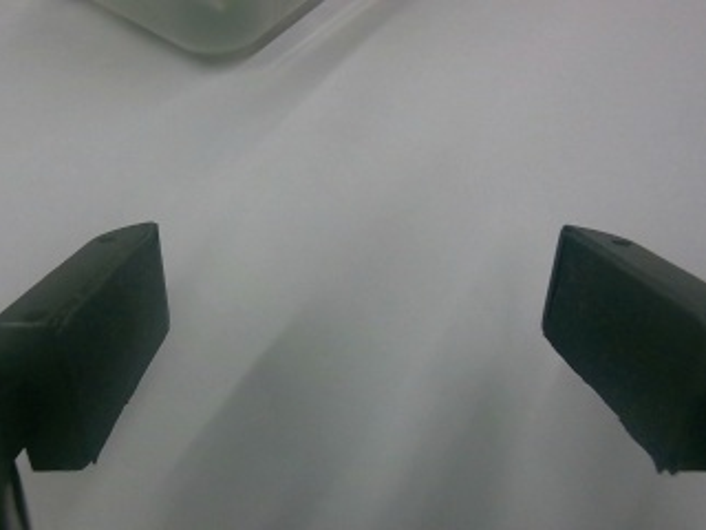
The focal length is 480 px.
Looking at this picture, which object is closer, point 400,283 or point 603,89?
point 400,283

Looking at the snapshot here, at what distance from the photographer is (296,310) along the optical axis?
0.13 meters

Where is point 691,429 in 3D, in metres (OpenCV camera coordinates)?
(0.050, 0.024, 0.073)

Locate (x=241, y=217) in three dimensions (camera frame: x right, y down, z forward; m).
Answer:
(-0.034, -0.015, 0.144)

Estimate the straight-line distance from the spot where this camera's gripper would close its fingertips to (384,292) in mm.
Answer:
19

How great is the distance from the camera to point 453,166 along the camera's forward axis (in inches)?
6.08

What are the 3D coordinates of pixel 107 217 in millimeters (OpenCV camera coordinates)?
(-77, -15, 144)

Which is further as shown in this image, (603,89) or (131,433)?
(603,89)

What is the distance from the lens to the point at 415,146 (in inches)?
6.26

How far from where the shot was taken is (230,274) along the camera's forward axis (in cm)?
13.4

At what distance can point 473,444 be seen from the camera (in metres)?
0.11

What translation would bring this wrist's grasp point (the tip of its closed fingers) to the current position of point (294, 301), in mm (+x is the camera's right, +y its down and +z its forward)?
(-19, 3, 17)

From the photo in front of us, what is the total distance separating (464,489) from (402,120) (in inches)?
4.55

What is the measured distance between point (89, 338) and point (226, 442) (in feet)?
0.17

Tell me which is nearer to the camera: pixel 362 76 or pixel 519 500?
pixel 519 500

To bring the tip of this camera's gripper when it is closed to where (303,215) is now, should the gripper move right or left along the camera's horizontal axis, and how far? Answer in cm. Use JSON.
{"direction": "left", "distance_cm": 1.9}

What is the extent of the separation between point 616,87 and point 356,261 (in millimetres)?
116

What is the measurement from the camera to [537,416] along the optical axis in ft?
0.38

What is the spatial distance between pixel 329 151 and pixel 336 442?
9.2 centimetres

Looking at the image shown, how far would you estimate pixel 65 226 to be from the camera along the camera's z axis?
14.3 centimetres

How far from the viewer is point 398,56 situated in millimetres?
183

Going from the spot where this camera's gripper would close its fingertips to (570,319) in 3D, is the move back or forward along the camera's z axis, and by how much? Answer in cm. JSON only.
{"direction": "back", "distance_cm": 1.8}

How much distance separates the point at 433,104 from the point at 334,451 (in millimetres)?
120

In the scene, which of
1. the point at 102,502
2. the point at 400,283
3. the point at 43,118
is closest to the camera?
the point at 102,502

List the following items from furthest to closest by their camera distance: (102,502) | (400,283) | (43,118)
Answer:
(43,118), (400,283), (102,502)

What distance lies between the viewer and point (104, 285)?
74 millimetres

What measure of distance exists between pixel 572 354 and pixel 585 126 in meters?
0.10
